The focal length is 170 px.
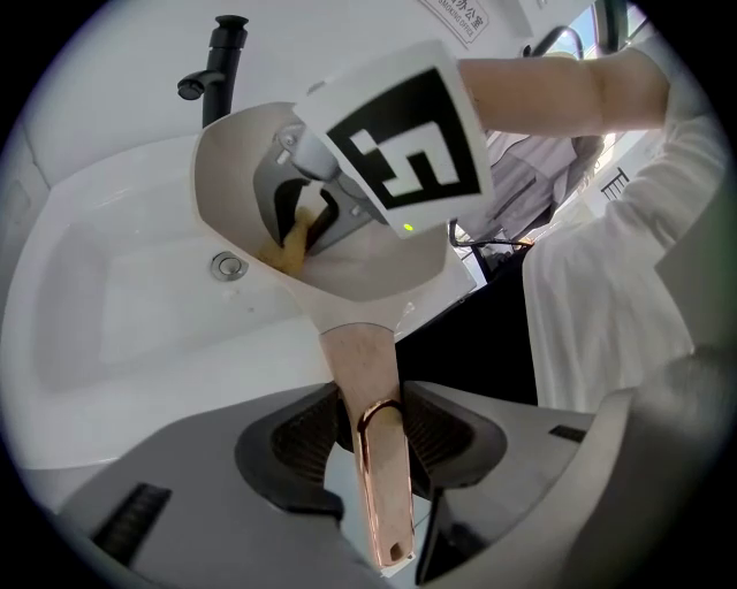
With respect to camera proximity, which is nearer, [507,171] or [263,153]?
[263,153]

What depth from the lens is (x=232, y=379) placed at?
172 mm

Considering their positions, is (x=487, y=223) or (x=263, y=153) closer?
(x=263, y=153)

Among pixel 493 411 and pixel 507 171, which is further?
pixel 507 171

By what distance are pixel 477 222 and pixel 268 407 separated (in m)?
0.76

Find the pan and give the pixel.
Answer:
[236,174]

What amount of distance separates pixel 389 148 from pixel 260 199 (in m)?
0.12

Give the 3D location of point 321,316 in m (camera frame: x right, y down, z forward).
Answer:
(-0.030, 0.014, 0.103)

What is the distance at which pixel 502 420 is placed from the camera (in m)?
0.03

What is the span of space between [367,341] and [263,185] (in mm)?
150

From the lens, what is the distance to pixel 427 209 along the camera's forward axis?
10.2 cm

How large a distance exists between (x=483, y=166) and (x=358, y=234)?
20.0cm

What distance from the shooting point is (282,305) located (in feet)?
0.78

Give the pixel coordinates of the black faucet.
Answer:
(220, 63)

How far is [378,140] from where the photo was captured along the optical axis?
0.08m

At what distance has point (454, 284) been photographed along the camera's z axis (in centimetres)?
26.4

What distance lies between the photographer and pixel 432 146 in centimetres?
7.1

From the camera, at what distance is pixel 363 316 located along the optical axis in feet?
0.38

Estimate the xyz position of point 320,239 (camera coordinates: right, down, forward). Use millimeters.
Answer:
(-47, -53, 159)

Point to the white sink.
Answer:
(105, 300)
